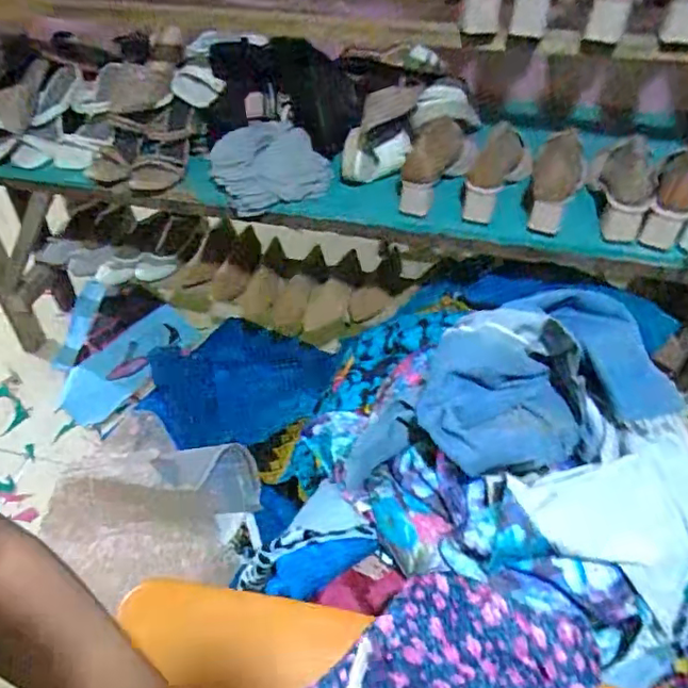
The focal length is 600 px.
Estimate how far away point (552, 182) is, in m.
0.901
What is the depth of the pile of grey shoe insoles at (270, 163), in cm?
103.6
